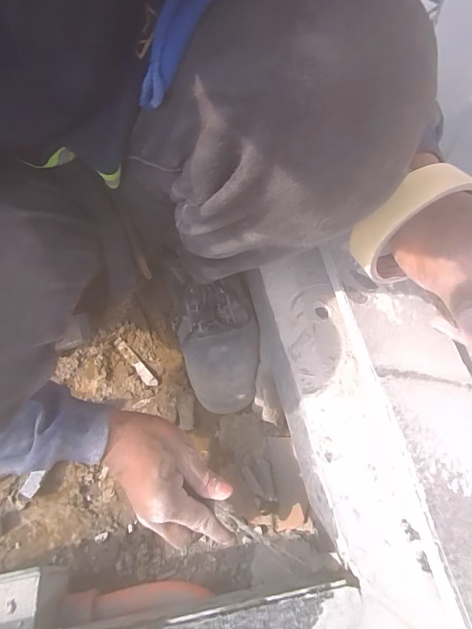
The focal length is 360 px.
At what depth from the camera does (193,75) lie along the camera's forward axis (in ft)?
0.443

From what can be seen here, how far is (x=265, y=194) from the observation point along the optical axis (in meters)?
0.161

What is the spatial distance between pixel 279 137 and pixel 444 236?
124 millimetres

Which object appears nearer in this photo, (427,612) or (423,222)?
(423,222)

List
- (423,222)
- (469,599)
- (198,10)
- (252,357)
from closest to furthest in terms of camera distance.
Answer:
(198,10) < (423,222) < (469,599) < (252,357)

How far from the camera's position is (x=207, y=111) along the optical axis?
0.137m

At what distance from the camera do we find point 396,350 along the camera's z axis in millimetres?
336

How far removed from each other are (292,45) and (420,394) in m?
0.285

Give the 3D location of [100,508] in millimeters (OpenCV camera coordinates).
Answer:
(-161, 221, 427)

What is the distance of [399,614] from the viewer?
10.40 inches

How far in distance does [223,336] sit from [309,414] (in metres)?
0.175

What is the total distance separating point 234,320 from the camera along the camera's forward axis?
0.497m

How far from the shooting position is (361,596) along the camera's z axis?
0.879ft

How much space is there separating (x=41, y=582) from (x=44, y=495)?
5.16 inches

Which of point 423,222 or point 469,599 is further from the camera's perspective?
point 469,599

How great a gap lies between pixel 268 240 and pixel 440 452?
214mm

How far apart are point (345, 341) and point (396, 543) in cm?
16.2

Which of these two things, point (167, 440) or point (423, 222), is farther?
point (167, 440)

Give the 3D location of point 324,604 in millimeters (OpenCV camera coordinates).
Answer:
(57, 191, 265)

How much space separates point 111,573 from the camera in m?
0.391

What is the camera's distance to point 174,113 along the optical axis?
0.514 ft

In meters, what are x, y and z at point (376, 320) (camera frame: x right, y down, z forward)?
(0.130, 0.001, 0.352)

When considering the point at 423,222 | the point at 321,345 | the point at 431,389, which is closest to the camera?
the point at 423,222
